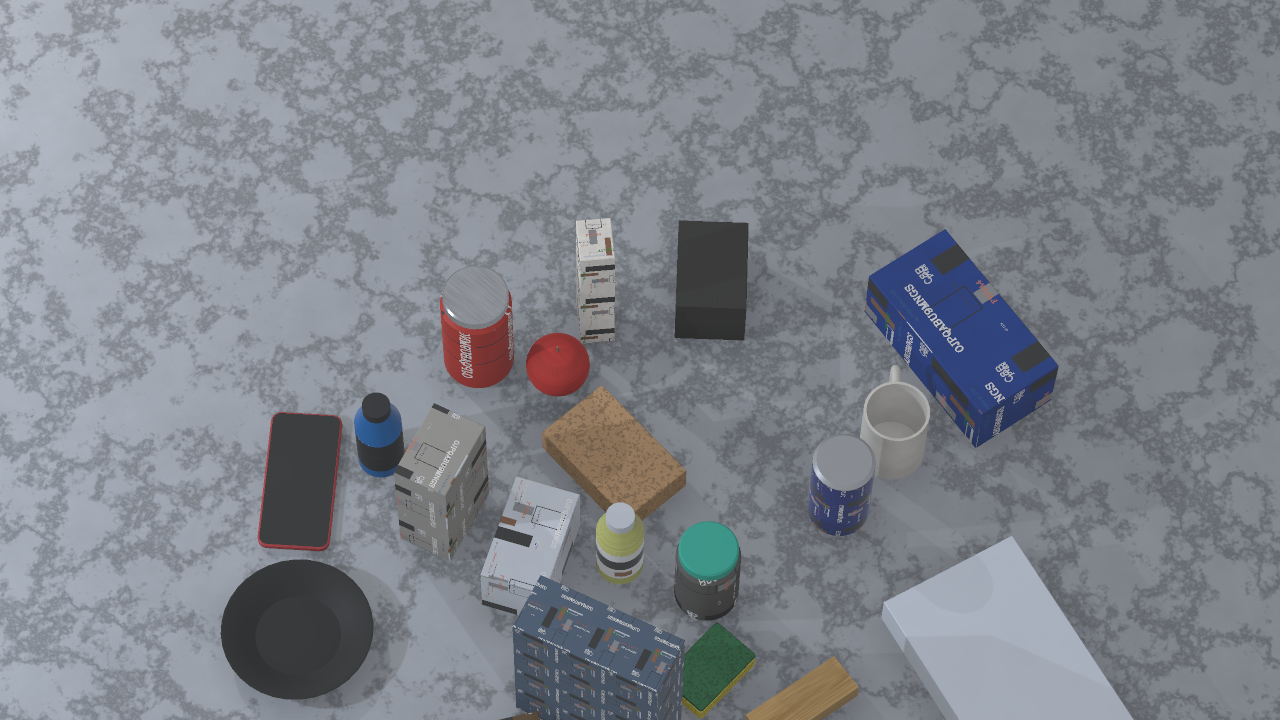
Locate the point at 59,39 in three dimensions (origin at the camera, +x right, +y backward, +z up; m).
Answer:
(-0.658, -4.586, 0.363)

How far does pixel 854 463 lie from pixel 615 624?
34.7 centimetres

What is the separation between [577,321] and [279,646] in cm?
49.7

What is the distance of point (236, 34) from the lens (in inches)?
180.74

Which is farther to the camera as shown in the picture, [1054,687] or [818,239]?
[818,239]

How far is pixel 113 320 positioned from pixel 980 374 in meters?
0.947

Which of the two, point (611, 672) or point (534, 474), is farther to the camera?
point (534, 474)

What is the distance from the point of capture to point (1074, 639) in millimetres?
4214

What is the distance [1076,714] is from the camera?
4.176 m

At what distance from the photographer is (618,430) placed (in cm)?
432.4

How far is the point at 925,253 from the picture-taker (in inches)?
172.24

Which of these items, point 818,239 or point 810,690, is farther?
point 818,239

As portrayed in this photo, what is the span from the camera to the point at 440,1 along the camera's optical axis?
461.4 cm

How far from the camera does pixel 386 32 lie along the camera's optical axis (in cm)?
459.4

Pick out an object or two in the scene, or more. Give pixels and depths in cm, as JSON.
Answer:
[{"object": "can", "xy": [841, 484], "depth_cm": 420.5}, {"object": "box", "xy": [960, 338], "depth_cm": 432.8}]

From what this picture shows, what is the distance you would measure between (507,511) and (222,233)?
500 millimetres

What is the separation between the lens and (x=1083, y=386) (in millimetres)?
4397

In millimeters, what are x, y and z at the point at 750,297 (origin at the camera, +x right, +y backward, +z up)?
(121, -4443, 69)
